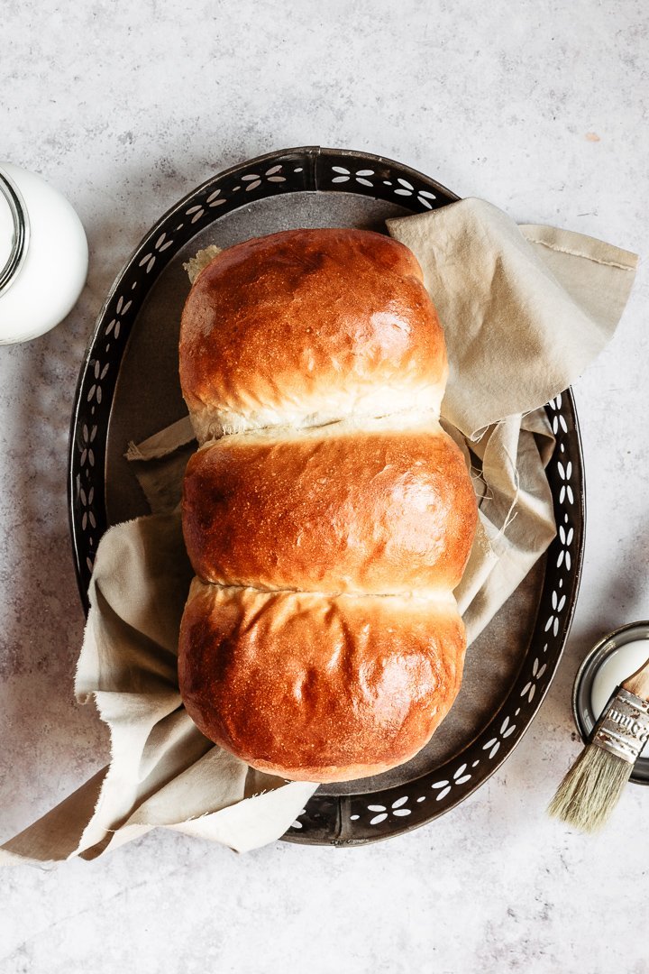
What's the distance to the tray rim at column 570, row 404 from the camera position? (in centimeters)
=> The depth of the tray rim at column 570, row 404 is 50.0 centimetres.
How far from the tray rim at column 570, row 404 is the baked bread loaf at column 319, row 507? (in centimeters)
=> The distance of the baked bread loaf at column 319, row 507 from the tray rim at column 570, row 404 is about 13.4 centimetres.
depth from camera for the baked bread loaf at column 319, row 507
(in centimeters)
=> Along the camera's viewing axis, the baked bread loaf at column 319, row 507 is 43.1 centimetres out.
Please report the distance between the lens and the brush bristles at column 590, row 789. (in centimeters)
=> The brush bristles at column 590, row 789 sits 51.9 centimetres from the camera.
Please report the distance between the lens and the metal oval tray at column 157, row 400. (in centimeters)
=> The distance from the camera to the metal oval tray at column 157, row 400 is 52.2 centimetres.
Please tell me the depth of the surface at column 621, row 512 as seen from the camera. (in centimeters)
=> The surface at column 621, row 512 has a depth from the camera of 54.2 centimetres.
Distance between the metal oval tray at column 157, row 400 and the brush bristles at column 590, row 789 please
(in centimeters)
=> The real-world distance between the metal oval tray at column 157, row 400 and the brush bristles at column 590, row 789 is approximately 26.0 centimetres.
